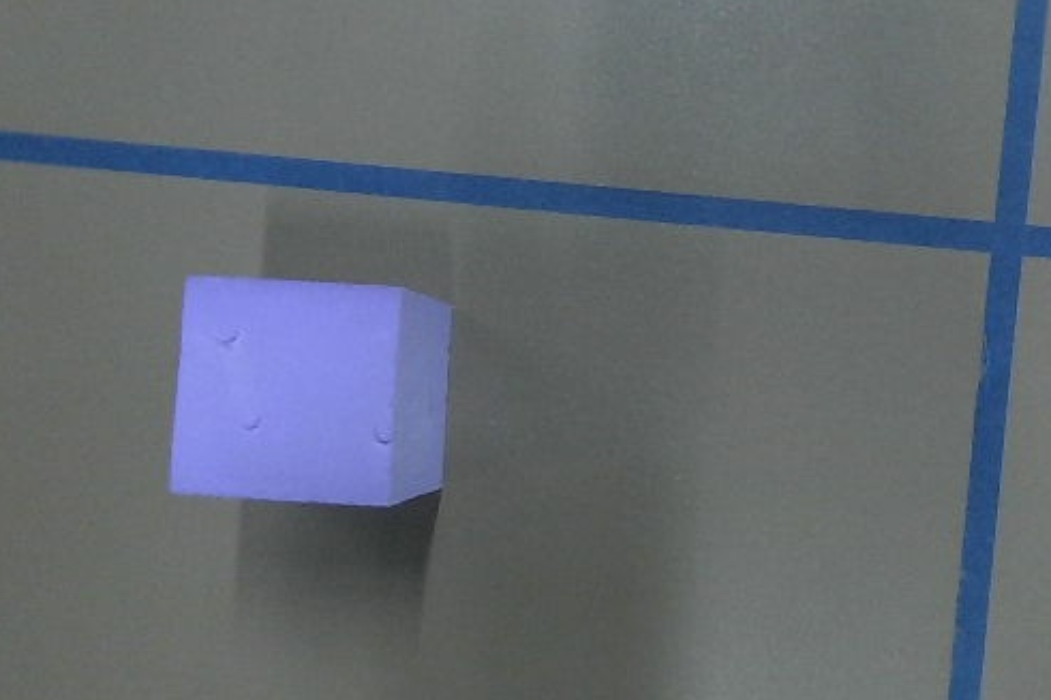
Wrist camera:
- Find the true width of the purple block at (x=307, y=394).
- About 8.0 cm.
